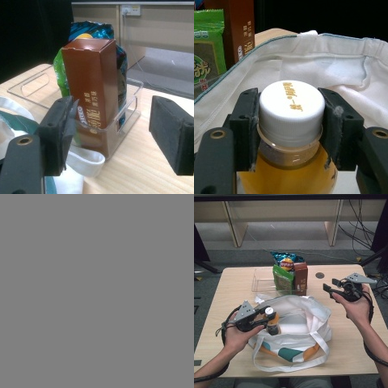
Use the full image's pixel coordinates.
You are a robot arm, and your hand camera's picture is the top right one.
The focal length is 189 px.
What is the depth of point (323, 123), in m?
0.087
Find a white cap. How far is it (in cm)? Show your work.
Pixel: (291, 110)
Edge pixels: (260, 114), (322, 114)
Apparent span = 322 - 260 = 62 px
Physical span ≈ 2.7 cm
Depth = focal length * physical span / apparent span = 189 * 2.7 / 62 = 8.2 cm
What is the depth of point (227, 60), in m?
0.286
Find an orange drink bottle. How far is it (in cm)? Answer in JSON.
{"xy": [290, 168], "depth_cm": 8.5}
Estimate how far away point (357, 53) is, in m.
0.258
